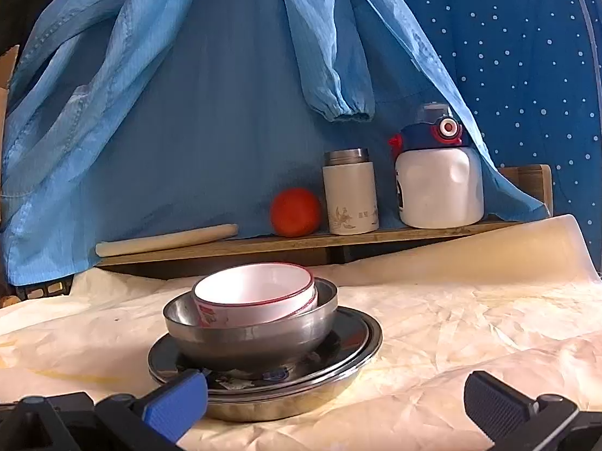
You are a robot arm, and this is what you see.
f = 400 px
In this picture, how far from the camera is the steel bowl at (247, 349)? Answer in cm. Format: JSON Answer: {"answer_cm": 24}
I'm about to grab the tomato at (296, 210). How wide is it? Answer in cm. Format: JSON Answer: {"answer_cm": 7}
